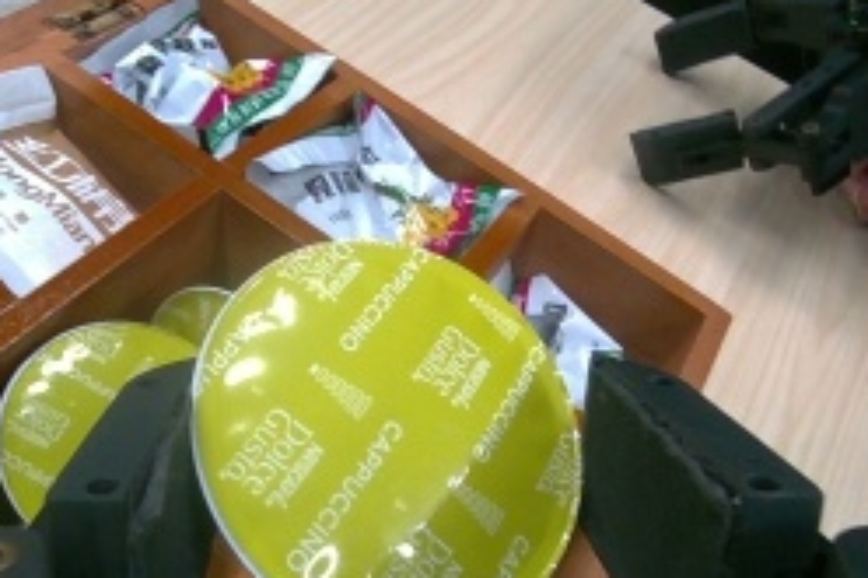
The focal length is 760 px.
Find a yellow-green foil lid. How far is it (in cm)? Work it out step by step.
Location: (71, 376)
Edges: (0, 469), (141, 328)
Size in pixels = √((141 − 0)² + (469 − 328)²) = 199 px
True size ≈ 4.2 cm
Depth = focal length × true size / size in pixels = 760 × 4.2 / 199 = 16.0 cm
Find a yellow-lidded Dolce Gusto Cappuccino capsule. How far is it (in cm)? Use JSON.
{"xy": [383, 429], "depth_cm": 9.5}
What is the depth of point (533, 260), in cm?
22.4
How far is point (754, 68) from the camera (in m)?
0.403
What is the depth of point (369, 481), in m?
0.093
